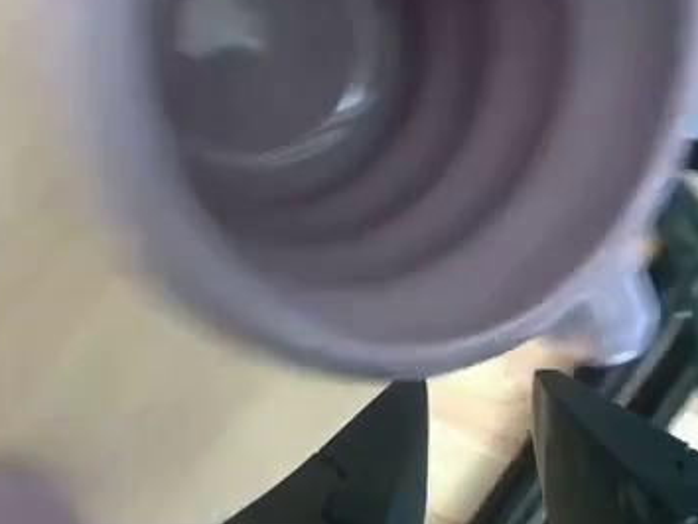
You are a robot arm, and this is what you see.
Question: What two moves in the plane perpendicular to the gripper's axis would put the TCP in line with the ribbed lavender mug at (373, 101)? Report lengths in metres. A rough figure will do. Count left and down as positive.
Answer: (0.02, -0.04)

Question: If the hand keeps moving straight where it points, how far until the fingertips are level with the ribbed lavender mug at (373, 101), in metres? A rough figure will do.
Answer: 0.08

